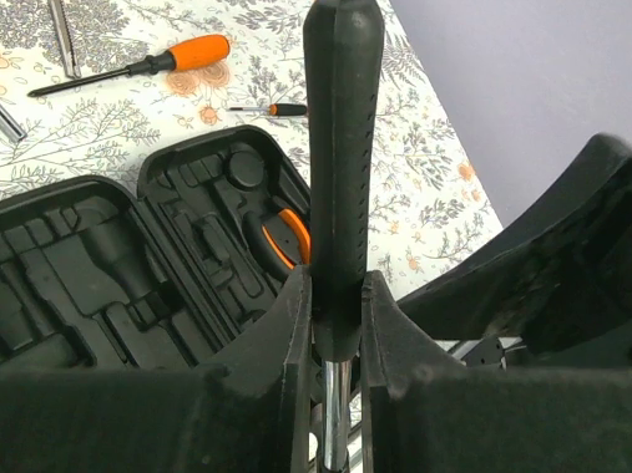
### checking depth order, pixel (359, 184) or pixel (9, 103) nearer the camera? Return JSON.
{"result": "pixel (359, 184)"}

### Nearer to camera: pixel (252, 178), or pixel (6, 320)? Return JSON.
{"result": "pixel (6, 320)"}

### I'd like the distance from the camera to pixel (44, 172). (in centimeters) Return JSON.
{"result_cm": 36.1}

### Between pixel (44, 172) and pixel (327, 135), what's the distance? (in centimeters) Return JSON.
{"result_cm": 32.7}

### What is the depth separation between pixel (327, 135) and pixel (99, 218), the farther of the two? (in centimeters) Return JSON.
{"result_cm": 26.1}

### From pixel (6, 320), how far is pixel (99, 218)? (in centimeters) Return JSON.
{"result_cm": 9.5}

